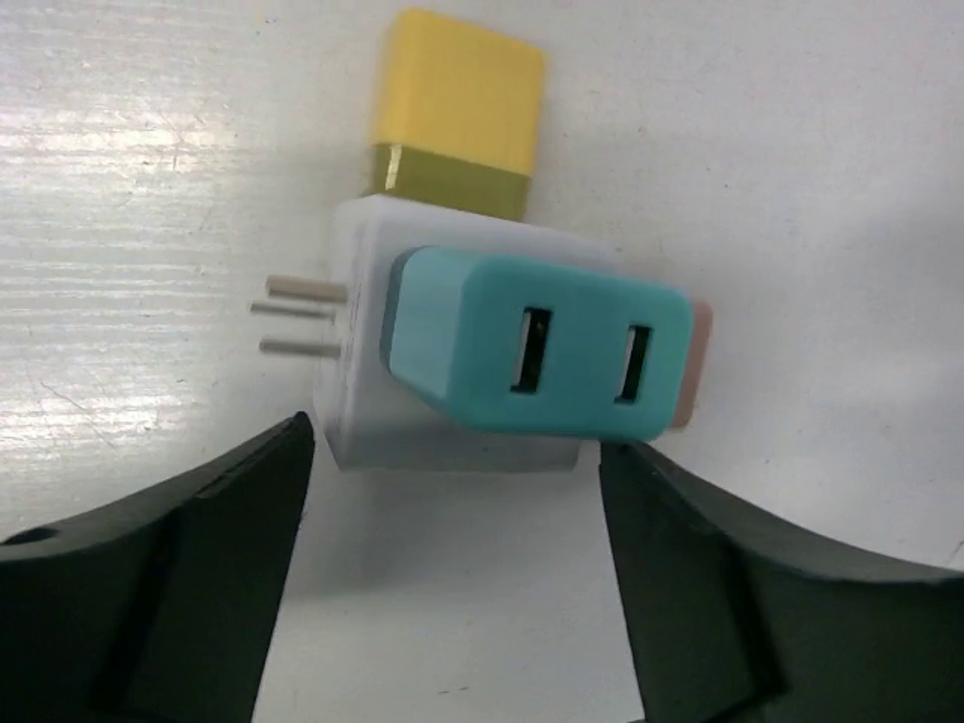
Are my finger tips less than 10 centimetres off from the teal charger at (520,345)? Yes
